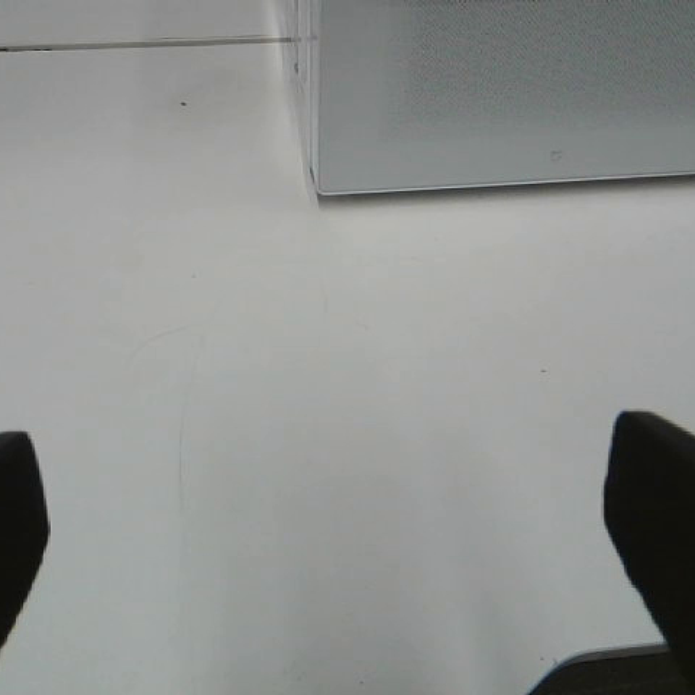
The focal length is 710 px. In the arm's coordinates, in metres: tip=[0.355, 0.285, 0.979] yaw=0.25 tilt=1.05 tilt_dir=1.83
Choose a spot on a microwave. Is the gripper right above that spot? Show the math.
Microwave: pixel (422, 93)
Spot straight below the gripper: below the image
Error right in the image ≈ 0.067 m
Error up in the image ≈ 0.377 m
Image right, in the arm's axes = (cos(yaw), sin(yaw)) = (cos(0.25), sin(0.25)) = (0.969, 0.247)
Image up, in the arm's axes = (-sin(yaw), cos(yaw)) = (-0.247, 0.969)
Move = error right × image right + error up × image up = 0.067 × (0.969, 0.247) + 0.377 × (-0.247, 0.969) = (-0.028, 0.382) m
New position = tip + move = (0.355, 0.285) + (-0.028, 0.382) = (0.327, 0.667) m
Length of the move = √((-0.028)² + 0.382²) = 0.383 m
Lined up (within 0.02 m)? 0.383 ≥ 0.02, so no
